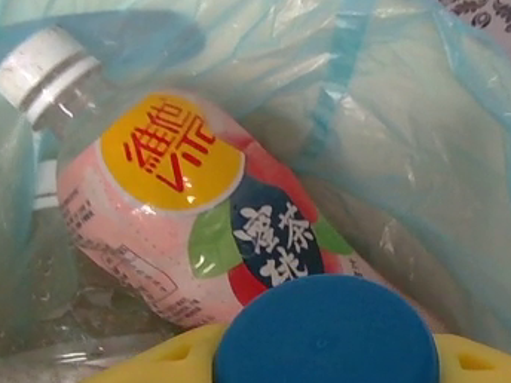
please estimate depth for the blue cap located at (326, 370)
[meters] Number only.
0.072
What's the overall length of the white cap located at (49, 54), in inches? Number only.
1.1
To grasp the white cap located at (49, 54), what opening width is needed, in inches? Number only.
0.7
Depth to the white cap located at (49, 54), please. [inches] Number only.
7.0
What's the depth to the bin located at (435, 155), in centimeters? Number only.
20.1
